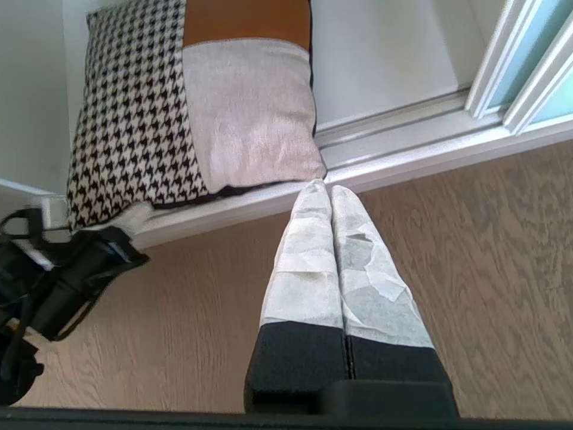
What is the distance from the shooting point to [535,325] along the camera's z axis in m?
0.552

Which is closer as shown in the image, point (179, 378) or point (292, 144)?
point (292, 144)

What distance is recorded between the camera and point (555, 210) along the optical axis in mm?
566

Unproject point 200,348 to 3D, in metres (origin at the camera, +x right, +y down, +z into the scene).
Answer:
(-0.156, 0.242, 0.697)

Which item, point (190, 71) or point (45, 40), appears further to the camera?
point (45, 40)

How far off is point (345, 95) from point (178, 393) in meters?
0.608

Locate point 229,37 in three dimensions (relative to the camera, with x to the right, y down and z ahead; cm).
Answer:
(-8.0, -24.8, 53.9)

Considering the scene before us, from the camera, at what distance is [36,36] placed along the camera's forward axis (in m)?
0.732

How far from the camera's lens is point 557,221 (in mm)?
563

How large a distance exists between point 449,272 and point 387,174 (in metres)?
0.184

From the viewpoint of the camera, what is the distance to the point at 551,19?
0.354 m

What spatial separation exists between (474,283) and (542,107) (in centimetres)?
26.7

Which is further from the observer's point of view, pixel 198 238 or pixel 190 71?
pixel 198 238

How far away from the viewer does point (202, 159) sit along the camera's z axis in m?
0.530

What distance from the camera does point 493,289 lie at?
22.68 inches

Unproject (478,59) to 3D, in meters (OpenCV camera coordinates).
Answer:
(0.285, -0.231, 0.562)

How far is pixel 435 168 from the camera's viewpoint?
0.622 meters

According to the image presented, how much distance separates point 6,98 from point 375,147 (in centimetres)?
62.2

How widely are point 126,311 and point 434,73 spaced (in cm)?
70.6

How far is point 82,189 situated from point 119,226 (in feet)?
0.339

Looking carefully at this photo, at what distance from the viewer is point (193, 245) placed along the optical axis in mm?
746
